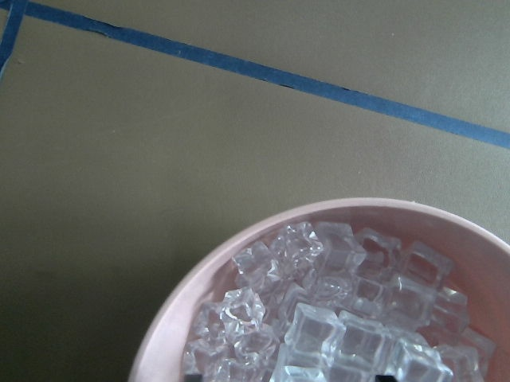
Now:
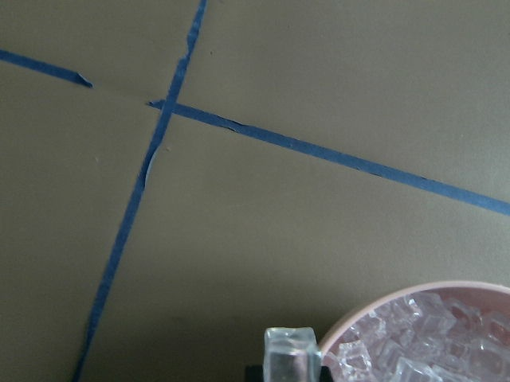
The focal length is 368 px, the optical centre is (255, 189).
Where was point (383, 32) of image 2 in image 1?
out of view
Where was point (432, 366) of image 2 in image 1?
[339, 312]
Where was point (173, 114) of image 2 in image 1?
[25, 17]
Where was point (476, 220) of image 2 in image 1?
[407, 138]
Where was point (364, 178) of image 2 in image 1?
[272, 91]
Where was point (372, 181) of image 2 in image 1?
[282, 95]
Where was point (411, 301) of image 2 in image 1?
[312, 234]
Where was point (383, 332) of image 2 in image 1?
[276, 273]
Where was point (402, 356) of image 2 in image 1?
[301, 301]
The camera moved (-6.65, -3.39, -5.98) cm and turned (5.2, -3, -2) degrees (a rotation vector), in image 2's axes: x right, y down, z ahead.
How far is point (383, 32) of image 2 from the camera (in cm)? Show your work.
In image 1: out of view, so can't triangulate
Estimated depth ~ 32.8 cm
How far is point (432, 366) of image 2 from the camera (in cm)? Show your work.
In image 1: (339, 312)
Lens distortion: small
With the camera's turn undone = (339, 312) rotated by (-5.2, 3, 2) degrees = (358, 356)
Disparity in x = 358 - 432 = -74 px
Pixels from centre = 358 - 255 = 103 px
Depth = (focal length * move right - pixels from centre * move ahead) / disparity = (368 * (-6.65) - 103 * (-5.98)) / (-74) = (-2447.2 - (-615.94)) / (-74) = -1831.26 / (-74) = 24.7 cm
